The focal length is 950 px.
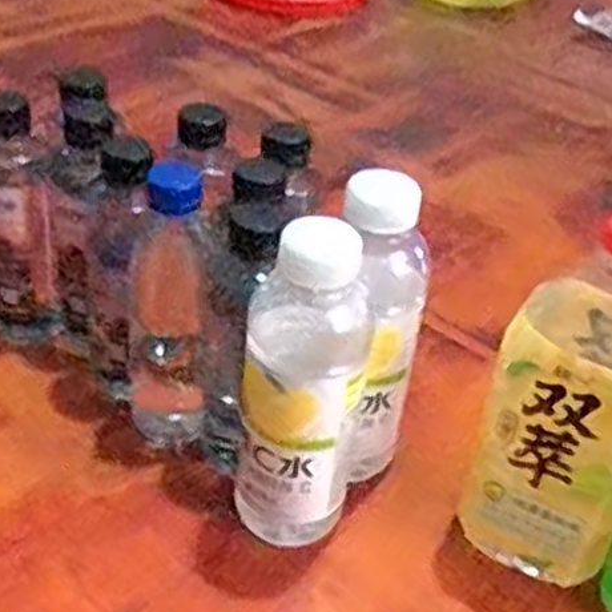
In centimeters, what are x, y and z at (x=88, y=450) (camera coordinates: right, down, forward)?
(-14.0, 9.3, 60.5)

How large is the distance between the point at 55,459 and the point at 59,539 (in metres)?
0.068

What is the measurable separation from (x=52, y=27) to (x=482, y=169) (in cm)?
62.1

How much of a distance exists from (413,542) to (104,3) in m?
1.060

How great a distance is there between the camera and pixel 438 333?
2.387 ft

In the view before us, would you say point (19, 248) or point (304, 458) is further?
point (19, 248)

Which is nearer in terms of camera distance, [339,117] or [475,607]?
[475,607]

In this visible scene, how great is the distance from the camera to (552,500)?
514mm

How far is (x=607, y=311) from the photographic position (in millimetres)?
530

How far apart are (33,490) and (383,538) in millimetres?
216

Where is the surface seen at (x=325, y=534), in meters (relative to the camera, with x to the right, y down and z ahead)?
(0.012, 0.137, 0.566)

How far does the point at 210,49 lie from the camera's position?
1228mm

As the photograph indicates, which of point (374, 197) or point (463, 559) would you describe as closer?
point (374, 197)

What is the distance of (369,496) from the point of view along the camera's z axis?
23.39 inches

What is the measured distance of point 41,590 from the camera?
51.2 cm

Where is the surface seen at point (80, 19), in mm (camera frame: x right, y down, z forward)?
(-313, -397, 1329)

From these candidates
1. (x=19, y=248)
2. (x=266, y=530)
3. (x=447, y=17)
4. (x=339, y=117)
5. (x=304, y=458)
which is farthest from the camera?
(x=447, y=17)

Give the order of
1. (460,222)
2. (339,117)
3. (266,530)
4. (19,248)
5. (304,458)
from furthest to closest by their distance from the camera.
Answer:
(339,117), (460,222), (19,248), (266,530), (304,458)

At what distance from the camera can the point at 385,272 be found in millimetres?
522

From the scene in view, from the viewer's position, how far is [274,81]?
46.49 inches

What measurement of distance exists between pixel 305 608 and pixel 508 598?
0.120 metres

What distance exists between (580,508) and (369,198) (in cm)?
20.1

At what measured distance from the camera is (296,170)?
0.609 metres
